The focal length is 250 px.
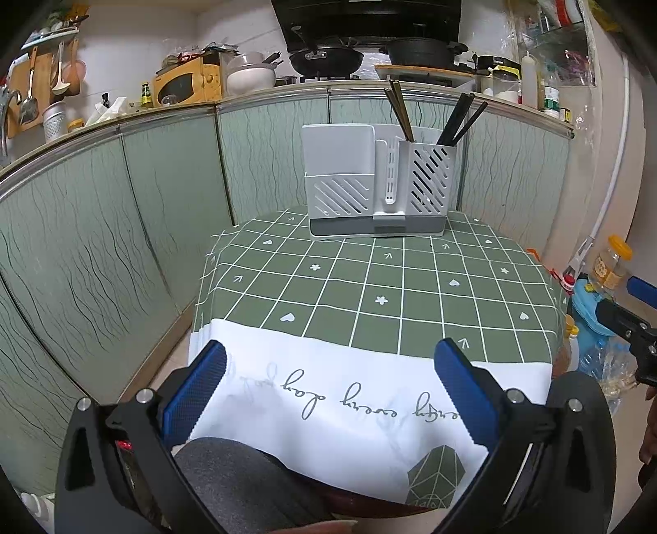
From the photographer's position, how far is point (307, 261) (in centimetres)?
36.1

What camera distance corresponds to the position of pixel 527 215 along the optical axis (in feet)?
2.259

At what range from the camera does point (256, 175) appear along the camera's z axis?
2.920ft

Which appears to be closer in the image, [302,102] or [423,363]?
[423,363]

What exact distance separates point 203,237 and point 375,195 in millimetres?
739

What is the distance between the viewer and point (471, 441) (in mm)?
144

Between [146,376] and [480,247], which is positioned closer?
[480,247]

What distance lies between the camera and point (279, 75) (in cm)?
108.5

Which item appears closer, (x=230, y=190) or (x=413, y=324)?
(x=413, y=324)

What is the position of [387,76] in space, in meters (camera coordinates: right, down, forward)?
(0.246, -0.819, 0.794)

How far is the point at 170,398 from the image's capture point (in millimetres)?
66

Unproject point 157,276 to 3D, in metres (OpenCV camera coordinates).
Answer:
(-0.535, 0.009, 0.658)

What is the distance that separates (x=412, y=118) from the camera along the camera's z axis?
647mm

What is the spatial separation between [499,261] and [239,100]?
36.86 inches

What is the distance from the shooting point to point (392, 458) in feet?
0.490

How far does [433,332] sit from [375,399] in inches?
3.96

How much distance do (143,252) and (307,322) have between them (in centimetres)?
62.3

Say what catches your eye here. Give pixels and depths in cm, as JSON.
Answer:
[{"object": "white slotted utensil holder", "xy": [378, 185], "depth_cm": 36.2}, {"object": "green checked table", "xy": [370, 288], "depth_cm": 30.8}]
